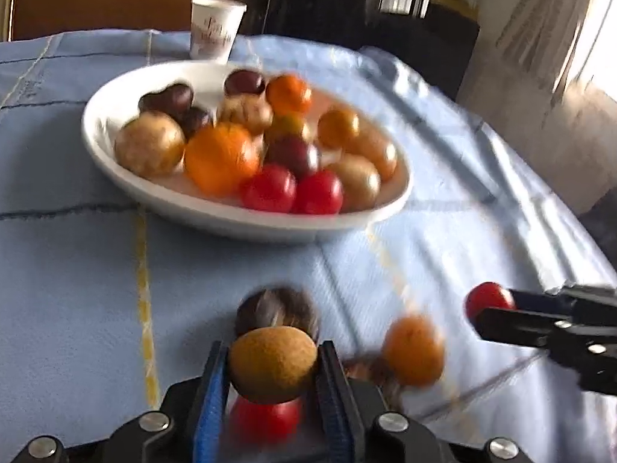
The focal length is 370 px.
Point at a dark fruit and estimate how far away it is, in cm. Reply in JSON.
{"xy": [295, 154], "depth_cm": 23.3}
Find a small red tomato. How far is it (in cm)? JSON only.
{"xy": [319, 192], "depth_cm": 21.8}
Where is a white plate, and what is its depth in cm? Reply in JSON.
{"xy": [111, 107], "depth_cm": 25.4}
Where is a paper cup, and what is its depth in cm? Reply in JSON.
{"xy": [215, 18], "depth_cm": 38.8}
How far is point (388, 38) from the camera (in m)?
1.208
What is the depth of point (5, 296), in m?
0.158
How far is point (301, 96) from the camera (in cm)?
32.5
